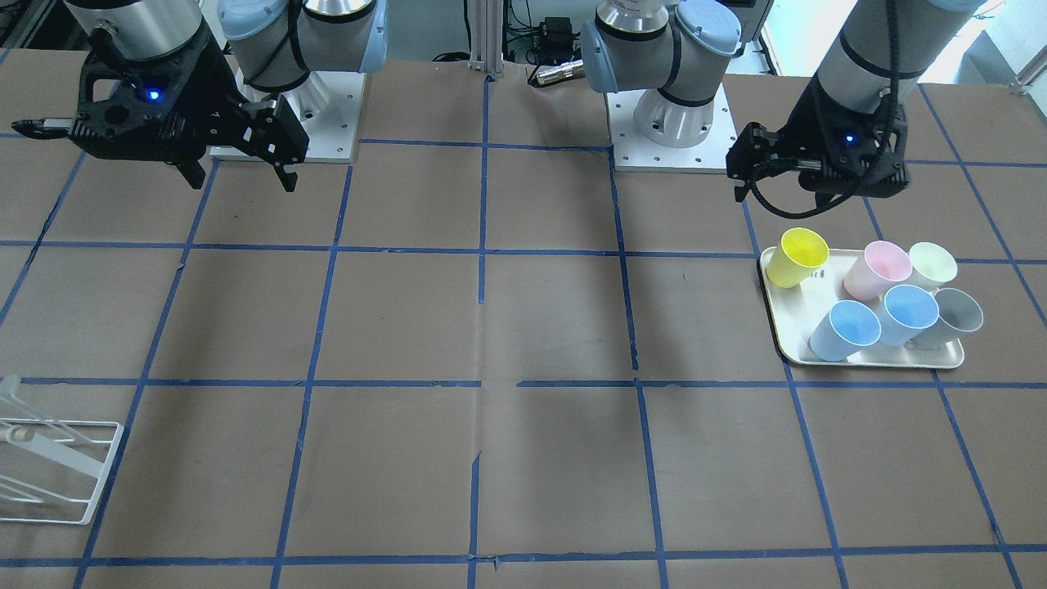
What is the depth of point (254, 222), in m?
0.981
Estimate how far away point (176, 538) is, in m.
0.723
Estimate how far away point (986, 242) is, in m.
1.026
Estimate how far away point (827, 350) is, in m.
0.872
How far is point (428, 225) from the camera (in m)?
0.992
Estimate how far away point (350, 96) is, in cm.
112.7
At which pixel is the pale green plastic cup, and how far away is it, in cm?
(931, 265), 93.8 cm
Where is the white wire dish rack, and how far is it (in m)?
(32, 440), 0.635 m
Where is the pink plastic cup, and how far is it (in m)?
(883, 264), 0.937 m
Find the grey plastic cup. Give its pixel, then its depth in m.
(958, 312), 0.895 m
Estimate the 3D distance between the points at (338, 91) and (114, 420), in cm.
69.8
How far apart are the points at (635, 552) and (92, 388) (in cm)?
80.0
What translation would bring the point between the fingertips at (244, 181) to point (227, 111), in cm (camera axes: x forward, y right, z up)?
-9.3, 3.2, 3.8
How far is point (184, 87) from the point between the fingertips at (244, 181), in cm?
14.8
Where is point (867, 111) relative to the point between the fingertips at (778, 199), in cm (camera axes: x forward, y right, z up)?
-17.0, -0.1, 4.3
